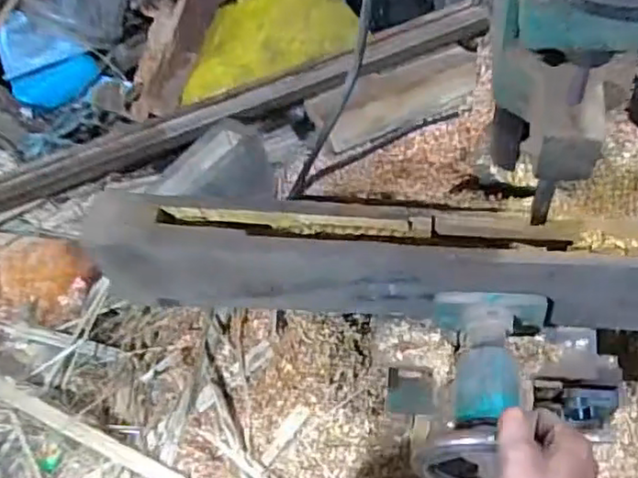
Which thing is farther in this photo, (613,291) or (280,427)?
(280,427)

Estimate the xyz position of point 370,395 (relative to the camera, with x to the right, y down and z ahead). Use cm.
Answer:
(6.1, 18.5, 74.4)

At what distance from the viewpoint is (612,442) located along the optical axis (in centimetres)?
68.3

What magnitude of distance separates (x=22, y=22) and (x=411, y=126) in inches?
24.46

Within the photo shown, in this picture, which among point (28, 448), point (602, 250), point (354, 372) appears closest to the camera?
point (602, 250)

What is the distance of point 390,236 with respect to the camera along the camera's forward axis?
583 millimetres

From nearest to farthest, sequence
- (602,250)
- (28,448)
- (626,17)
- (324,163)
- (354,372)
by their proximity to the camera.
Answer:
1. (626,17)
2. (602,250)
3. (354,372)
4. (28,448)
5. (324,163)

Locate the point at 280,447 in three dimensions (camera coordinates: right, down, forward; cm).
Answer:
(-4.5, 24.7, 75.4)

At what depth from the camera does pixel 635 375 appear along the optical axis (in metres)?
0.695

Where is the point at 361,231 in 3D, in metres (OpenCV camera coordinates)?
(0.040, -0.005, 0.589)

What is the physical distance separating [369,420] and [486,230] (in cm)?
28.9

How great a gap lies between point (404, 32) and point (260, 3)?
221mm

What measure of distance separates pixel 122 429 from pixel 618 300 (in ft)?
1.988

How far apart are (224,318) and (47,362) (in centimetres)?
23.6

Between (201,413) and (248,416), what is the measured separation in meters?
0.060

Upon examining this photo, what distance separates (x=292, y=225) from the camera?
0.596 meters

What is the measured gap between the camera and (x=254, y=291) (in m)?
0.631

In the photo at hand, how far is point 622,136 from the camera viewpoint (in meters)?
0.816

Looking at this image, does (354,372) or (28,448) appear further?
(28,448)

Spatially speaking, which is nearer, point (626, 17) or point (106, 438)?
point (626, 17)

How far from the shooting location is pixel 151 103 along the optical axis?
3.353 ft

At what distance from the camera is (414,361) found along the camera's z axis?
619mm

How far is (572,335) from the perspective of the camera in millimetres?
611
